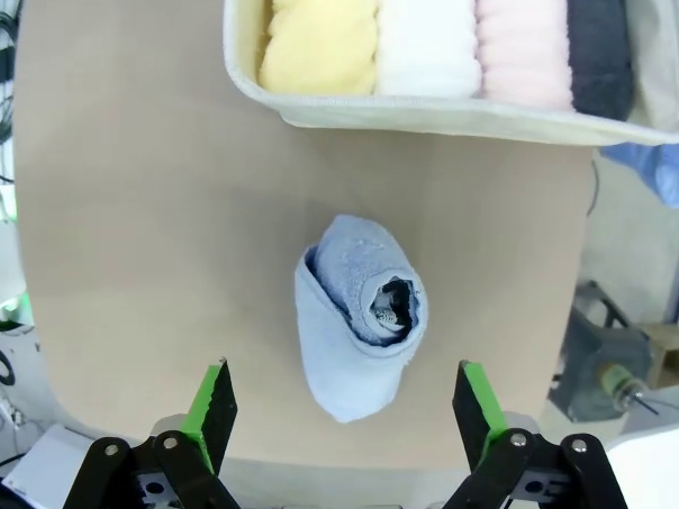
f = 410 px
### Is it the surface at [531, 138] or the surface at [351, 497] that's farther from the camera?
the surface at [351, 497]

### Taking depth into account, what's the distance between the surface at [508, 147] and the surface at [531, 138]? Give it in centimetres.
3.0 centimetres

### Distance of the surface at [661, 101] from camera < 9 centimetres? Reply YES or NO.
NO

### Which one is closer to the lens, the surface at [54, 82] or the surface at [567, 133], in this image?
the surface at [567, 133]

